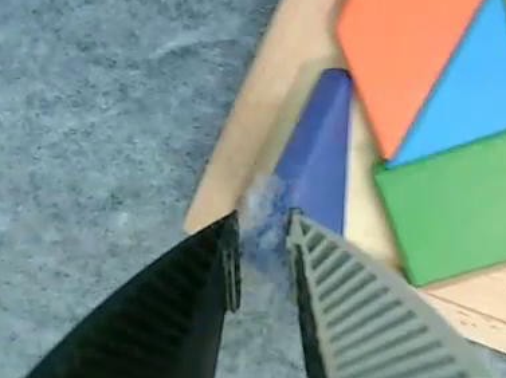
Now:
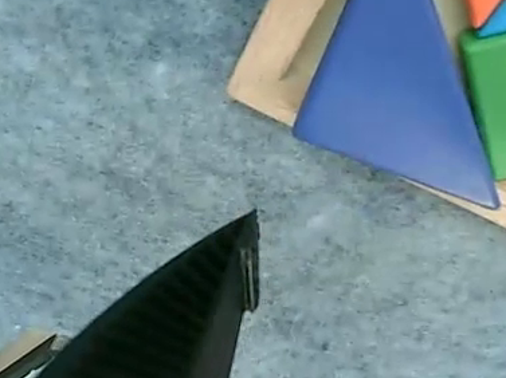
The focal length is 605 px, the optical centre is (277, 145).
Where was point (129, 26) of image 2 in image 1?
[94, 183]
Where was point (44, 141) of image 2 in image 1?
[12, 295]
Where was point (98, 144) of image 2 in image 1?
[64, 292]
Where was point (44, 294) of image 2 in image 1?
out of view
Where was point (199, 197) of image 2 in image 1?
hidden
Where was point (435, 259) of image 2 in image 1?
hidden
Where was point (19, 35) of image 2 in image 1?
out of view
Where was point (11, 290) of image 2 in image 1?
out of view
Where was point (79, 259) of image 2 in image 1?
out of view
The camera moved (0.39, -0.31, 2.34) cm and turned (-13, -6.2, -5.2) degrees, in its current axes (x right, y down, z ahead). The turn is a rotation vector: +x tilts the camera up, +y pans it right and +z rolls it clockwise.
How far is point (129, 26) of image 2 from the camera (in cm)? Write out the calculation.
In image 1: (94, 183)
Lens distortion: small
With the camera's turn undone = (94, 183) rotated by (13, 6.2, 5.2) degrees = (165, 32)
Shift in x = 165 - 129 = 36 px
Pixels from centre = 165 - 277 = -112 px
Depth = (focal length × move right - pixels from centre × move ahead) / shift = (605 × 0.39 - (-112) × 2.34) / 36 = (235.95 - (-262.08)) / 36 = 498.03 / 36 = 13.8 cm
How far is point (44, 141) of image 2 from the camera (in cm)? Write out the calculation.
In image 1: (12, 295)
Lens distortion: small
With the camera's turn undone = (12, 295) rotated by (13, 6.2, 5.2) degrees = (87, 132)
Shift in x = 87 - 44 = 43 px
Pixels from centre = 87 - 277 = -190 px
Depth = (focal length × move right - pixels from centre × move ahead) / shift = (605 × 0.39 - (-190) × 2.34) / 43 = (235.95 - (-444.6)) / 43 = 680.55 / 43 = 15.8 cm
